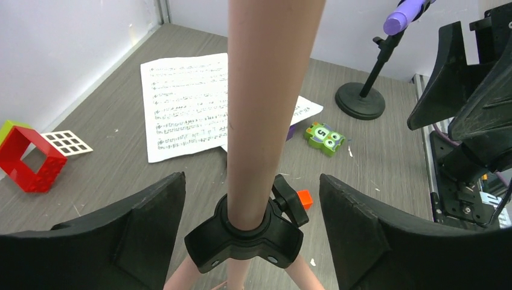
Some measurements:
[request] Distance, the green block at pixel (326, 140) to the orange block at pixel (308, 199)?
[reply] ~138 mm
